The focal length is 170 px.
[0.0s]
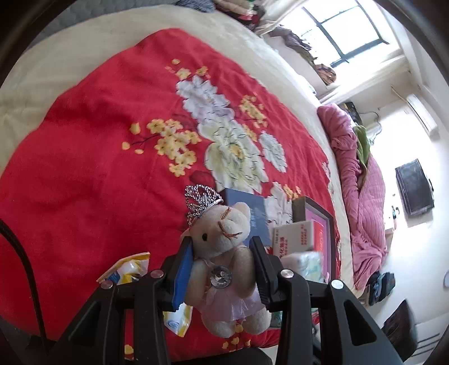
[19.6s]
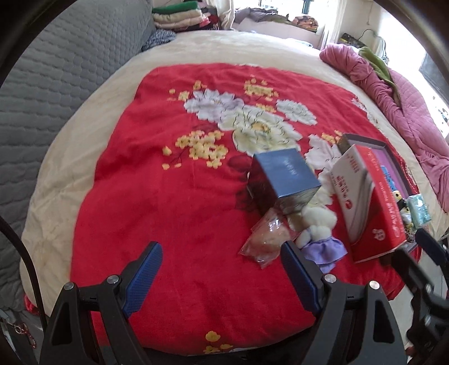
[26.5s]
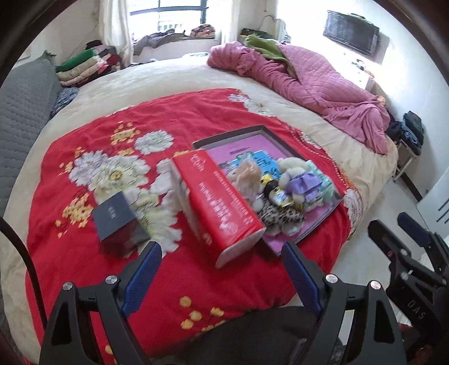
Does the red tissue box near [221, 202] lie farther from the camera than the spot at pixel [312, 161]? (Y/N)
N
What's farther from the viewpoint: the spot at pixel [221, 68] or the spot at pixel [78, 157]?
the spot at pixel [221, 68]
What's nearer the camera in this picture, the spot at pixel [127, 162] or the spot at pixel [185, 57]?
the spot at pixel [127, 162]
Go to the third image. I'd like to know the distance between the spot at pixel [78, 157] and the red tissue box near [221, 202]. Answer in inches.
about 19.4 in
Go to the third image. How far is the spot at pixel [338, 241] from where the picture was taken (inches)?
about 12.0 in
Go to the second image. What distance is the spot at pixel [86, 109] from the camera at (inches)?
about 14.4 in
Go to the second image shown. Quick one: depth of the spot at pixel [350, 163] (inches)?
about 8.7 in
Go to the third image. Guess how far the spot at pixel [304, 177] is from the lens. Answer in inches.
about 10.3 in
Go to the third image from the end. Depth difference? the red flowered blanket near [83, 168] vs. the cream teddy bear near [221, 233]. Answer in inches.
about 1.8 in
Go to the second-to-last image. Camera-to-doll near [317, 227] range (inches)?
about 8.3 in
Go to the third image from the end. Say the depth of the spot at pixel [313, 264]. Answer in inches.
about 6.3 in
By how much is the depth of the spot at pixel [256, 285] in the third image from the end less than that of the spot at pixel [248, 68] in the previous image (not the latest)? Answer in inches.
14.5 in
